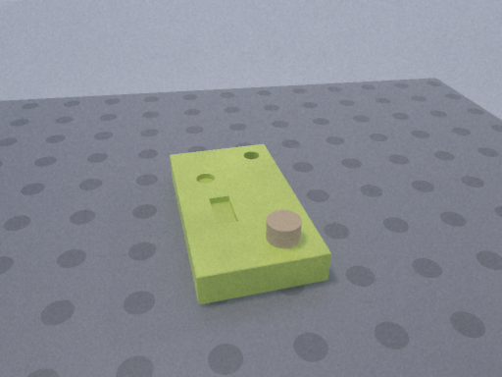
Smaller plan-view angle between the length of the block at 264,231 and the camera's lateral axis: 75°
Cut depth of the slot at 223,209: 0.005 m
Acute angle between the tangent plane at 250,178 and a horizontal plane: 0°
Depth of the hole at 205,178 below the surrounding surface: 0.004 m
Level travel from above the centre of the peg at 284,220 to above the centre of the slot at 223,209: 0.047 m
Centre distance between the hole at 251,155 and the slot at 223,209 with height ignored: 0.075 m
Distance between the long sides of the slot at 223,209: 0.014 m
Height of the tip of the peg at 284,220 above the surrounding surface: 0.013 m
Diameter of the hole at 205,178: 0.013 m
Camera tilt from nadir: 57°
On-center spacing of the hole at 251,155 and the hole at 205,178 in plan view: 0.048 m
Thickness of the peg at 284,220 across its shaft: 0.021 m
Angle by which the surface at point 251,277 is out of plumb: 0°
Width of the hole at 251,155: 0.013 m
